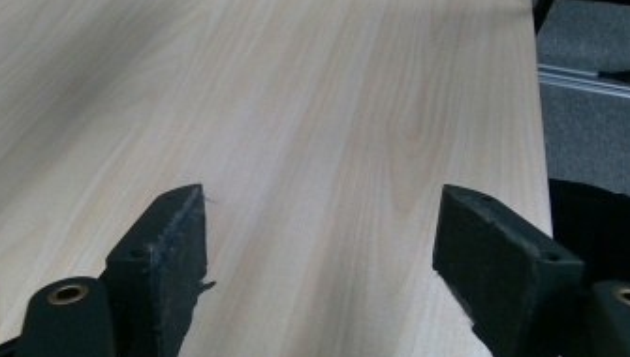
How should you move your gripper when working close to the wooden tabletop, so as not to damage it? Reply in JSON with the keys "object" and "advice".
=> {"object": "wooden tabletop", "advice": "Lower the gripper slowly, stop at light contact, and avoid dragging the fingers across the surface."}
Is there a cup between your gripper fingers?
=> No, there isn't.
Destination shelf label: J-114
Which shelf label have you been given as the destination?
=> J-114
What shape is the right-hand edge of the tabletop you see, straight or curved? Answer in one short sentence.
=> The right-hand edge of the tabletop is straight.
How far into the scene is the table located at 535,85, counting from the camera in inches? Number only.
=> 10.6
